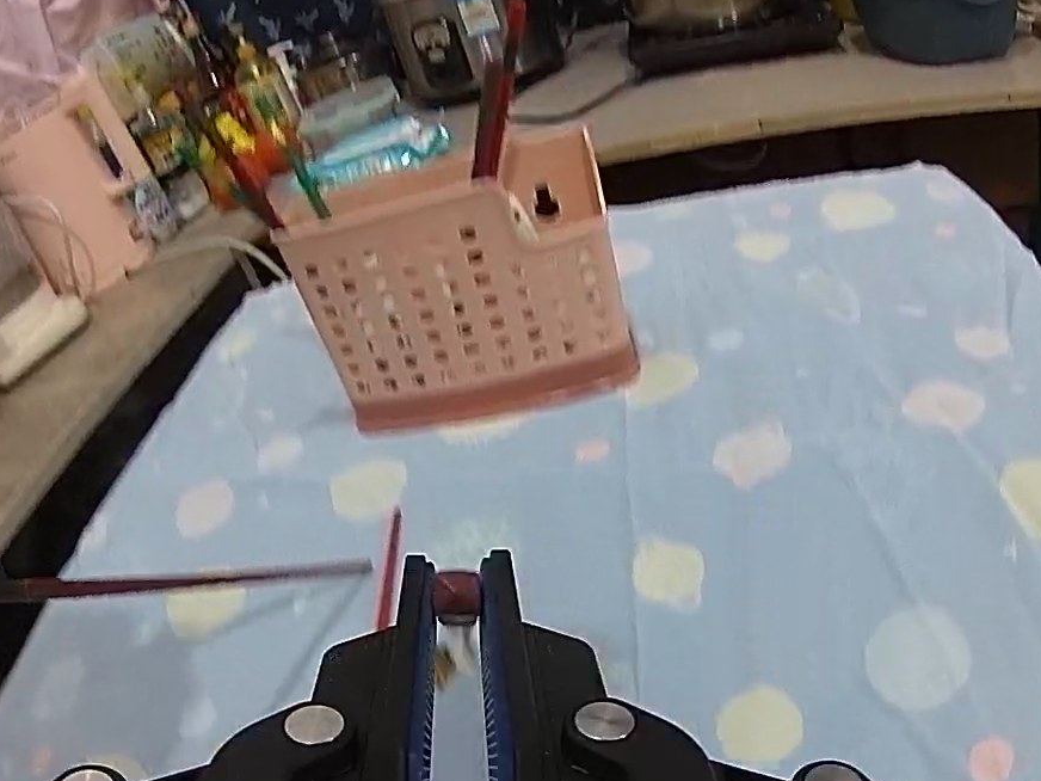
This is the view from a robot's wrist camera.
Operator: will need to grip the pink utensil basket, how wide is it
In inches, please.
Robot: 7.1 in
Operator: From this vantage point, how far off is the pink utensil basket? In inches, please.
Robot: 16.2 in
